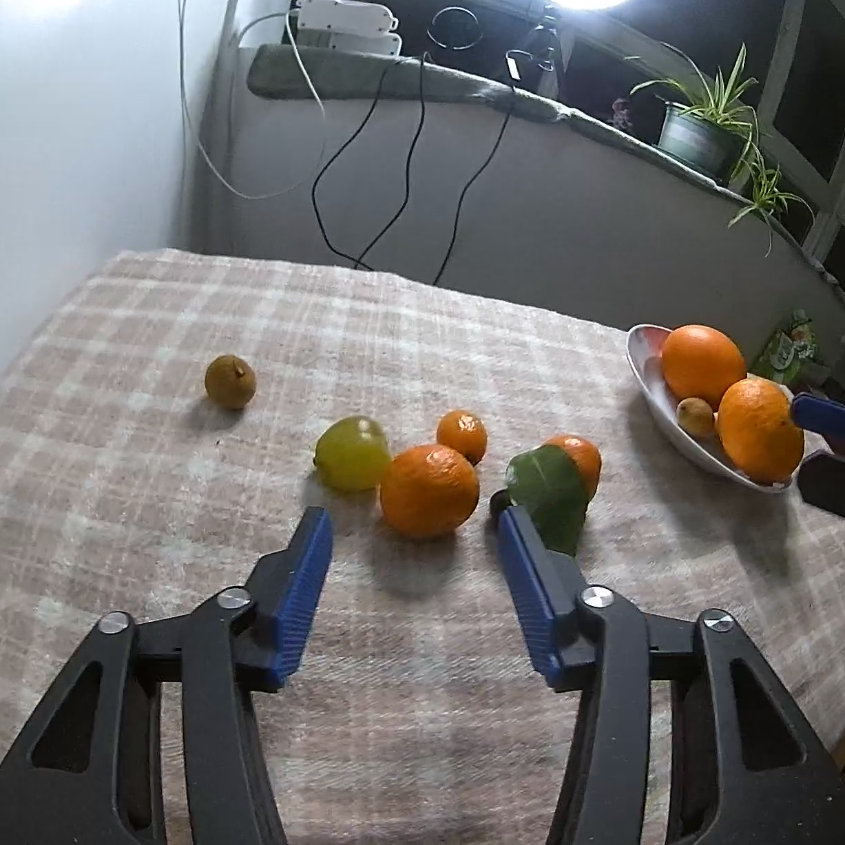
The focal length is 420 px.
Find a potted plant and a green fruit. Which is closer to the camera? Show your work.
Potted plant: pixel (708, 134), depth ≈ 49.0 cm
Green fruit: pixel (353, 454), depth ≈ 17.2 cm
Depths: 17.2 < 49.0
Closer: green fruit
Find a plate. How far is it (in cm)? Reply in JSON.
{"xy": [644, 339], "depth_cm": 30.7}
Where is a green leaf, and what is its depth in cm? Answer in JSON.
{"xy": [545, 483], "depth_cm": 17.1}
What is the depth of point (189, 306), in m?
0.249
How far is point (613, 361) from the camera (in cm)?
32.6
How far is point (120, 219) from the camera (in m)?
0.305
